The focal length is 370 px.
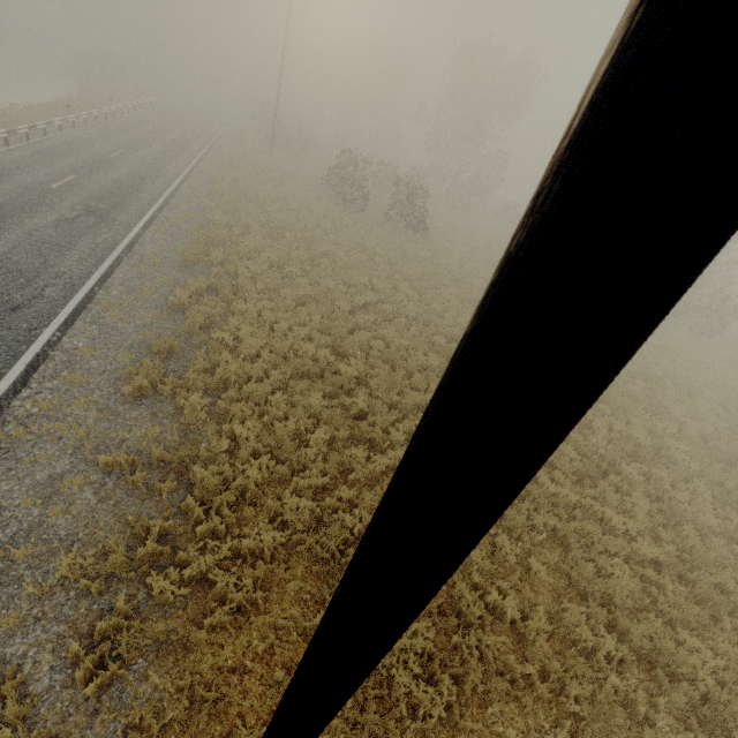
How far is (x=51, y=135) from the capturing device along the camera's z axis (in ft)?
70.1

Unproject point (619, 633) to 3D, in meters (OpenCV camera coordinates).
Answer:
(4.49, 4.74, 6.61)

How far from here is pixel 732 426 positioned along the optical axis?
1426 centimetres

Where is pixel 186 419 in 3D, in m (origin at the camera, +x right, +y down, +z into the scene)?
(-3.78, 1.04, 7.63)

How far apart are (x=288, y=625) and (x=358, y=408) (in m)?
4.91

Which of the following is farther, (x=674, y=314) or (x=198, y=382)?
(x=674, y=314)

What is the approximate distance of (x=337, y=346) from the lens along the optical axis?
11.7m

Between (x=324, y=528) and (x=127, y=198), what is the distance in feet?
57.5

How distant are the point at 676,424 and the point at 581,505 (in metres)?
7.24

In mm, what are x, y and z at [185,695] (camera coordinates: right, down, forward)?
(-2214, 3935, 4441)

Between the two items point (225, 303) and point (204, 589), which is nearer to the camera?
point (204, 589)

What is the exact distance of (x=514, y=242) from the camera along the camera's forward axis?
548mm

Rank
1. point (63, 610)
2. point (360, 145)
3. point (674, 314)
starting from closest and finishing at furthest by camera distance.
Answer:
point (63, 610) → point (674, 314) → point (360, 145)

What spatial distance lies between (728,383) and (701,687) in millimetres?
17605

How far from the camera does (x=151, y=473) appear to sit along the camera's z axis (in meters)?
6.69

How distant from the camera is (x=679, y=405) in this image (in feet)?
47.1

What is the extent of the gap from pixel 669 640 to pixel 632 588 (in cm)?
99

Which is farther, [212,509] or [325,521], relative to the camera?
[325,521]

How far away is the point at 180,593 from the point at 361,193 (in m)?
26.7

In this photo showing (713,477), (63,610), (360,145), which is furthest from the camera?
(360,145)

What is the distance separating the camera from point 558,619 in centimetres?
641

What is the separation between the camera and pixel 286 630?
216 inches

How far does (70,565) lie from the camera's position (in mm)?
4996
